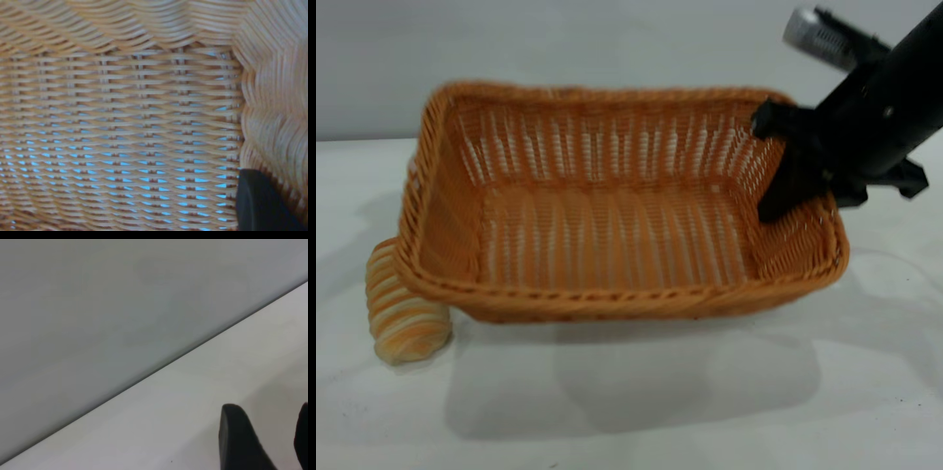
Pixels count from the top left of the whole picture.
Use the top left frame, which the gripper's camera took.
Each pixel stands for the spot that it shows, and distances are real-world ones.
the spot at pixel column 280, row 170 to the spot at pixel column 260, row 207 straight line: 2.2cm.
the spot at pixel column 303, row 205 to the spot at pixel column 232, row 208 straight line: 8.9cm.
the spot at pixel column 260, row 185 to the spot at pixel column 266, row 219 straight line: 2.1cm.
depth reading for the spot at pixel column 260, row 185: 10.8cm.
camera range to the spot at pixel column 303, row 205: 9.6cm.
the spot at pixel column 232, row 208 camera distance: 18.0cm.
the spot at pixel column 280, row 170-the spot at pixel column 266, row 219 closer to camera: The spot at pixel column 266, row 219.
